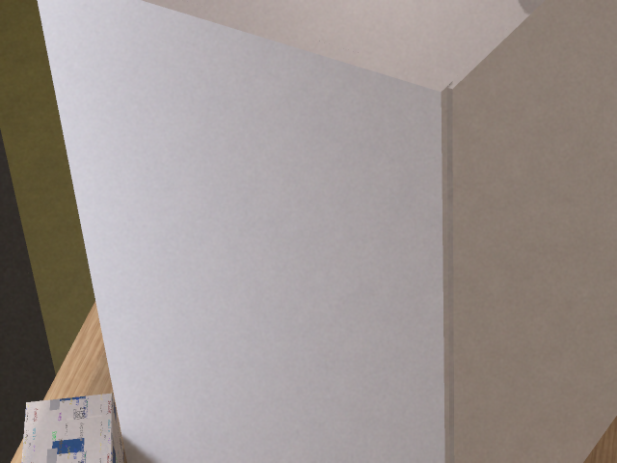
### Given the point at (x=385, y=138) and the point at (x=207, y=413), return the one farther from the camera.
the point at (x=207, y=413)

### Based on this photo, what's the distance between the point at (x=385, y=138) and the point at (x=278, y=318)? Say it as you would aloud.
twenty centimetres

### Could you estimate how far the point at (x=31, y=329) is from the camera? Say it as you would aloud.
two hundred fourteen centimetres

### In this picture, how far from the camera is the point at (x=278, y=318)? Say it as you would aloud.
one hundred two centimetres

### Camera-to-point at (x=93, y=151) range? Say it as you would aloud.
one hundred four centimetres

